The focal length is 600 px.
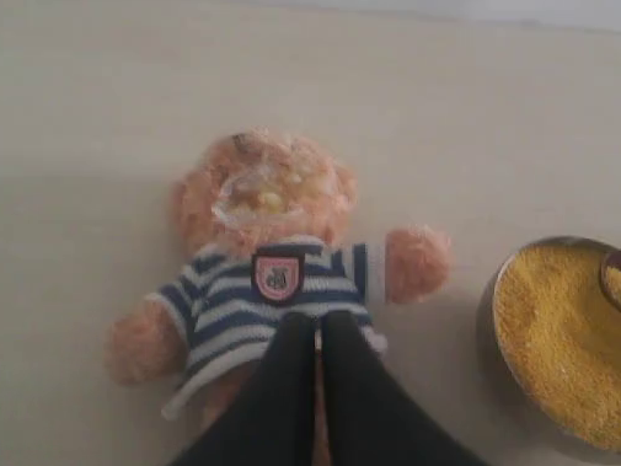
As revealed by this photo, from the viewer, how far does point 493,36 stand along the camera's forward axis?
677 mm

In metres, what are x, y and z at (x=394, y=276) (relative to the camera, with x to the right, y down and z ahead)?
(0.053, 0.027, 0.385)

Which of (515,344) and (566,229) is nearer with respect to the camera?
(515,344)

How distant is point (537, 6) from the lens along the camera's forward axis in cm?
66.7

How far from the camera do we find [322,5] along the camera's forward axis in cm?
64.7

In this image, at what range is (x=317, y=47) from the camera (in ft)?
2.03

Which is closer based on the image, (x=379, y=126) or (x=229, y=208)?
(x=229, y=208)

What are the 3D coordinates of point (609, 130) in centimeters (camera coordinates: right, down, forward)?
(30.7, -10.5, 61.9)

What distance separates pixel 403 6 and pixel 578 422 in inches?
18.22

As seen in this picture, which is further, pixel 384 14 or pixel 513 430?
pixel 384 14

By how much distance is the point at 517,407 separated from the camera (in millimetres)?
393

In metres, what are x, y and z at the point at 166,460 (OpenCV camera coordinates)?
(-0.088, 0.138, 0.382)

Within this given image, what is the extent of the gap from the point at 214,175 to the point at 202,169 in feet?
0.04

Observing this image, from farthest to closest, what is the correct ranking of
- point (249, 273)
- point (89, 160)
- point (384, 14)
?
point (384, 14), point (89, 160), point (249, 273)

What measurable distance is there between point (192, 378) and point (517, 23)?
1.831 feet

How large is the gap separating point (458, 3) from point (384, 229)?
30.9cm

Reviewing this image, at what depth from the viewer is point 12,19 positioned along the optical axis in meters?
0.57

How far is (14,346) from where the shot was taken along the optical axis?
40.3 centimetres

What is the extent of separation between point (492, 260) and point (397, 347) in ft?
0.40

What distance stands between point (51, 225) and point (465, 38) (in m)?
0.47

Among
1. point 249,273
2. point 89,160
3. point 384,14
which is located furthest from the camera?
point 384,14

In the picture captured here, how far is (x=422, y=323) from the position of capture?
46.1 centimetres

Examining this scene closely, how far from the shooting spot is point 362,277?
394 mm
